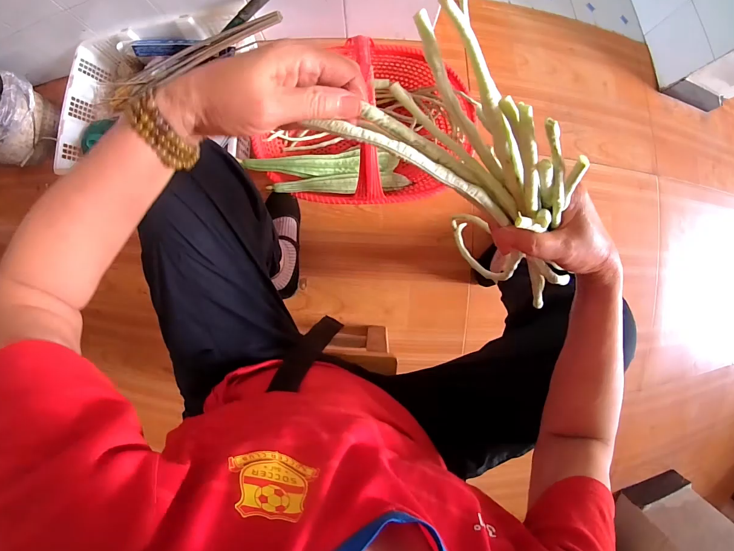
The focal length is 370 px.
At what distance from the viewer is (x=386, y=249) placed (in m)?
0.799

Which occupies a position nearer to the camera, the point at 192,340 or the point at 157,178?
the point at 157,178

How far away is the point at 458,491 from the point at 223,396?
25.2 centimetres

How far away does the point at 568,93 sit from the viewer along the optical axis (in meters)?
0.793

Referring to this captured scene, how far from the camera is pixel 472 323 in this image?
80.2 centimetres

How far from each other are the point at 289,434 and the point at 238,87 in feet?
0.735

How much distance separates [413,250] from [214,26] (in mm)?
662

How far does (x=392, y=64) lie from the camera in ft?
2.199

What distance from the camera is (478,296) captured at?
0.791 meters

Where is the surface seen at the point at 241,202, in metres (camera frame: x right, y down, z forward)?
(-0.141, -0.083, 0.399)

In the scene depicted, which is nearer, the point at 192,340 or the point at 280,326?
the point at 192,340

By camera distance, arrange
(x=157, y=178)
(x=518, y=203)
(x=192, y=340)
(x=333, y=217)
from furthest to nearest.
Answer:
1. (x=333, y=217)
2. (x=192, y=340)
3. (x=518, y=203)
4. (x=157, y=178)

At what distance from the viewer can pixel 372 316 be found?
2.671 ft

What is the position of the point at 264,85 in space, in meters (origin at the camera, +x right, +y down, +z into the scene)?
(-0.056, -0.108, 0.186)

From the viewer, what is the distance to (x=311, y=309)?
0.804 m

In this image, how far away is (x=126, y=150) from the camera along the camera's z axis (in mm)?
184

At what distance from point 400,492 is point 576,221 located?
23.2 cm

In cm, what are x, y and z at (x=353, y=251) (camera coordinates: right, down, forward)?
(-2.9, -5.2, 79.1)

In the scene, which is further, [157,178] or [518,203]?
[518,203]

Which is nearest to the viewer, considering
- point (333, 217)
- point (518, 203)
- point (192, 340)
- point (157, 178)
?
point (157, 178)

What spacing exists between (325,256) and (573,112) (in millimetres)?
742

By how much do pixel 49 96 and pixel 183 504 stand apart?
4.085ft

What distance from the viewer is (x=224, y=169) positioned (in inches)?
14.54
